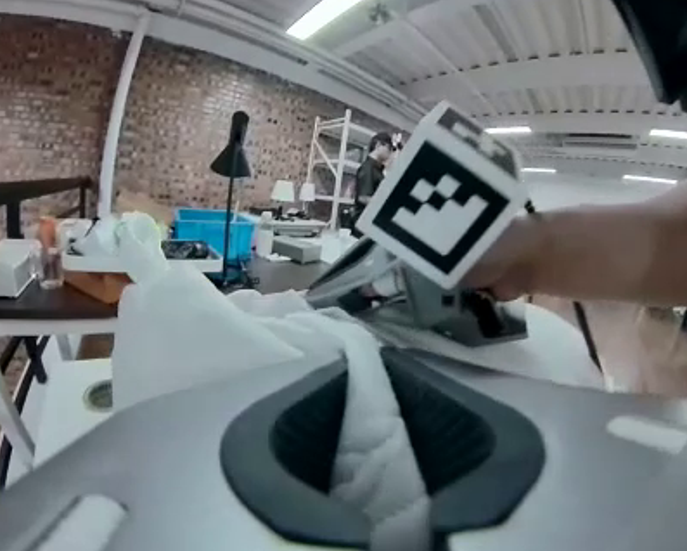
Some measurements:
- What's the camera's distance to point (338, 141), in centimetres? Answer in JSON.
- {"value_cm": 317}
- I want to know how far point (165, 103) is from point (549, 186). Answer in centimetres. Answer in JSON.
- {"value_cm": 676}
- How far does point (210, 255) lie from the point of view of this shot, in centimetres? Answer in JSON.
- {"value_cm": 69}
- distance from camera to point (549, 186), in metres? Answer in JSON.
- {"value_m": 4.49}
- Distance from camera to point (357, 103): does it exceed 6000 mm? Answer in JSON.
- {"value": false}
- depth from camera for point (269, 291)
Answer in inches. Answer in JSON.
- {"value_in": 31}
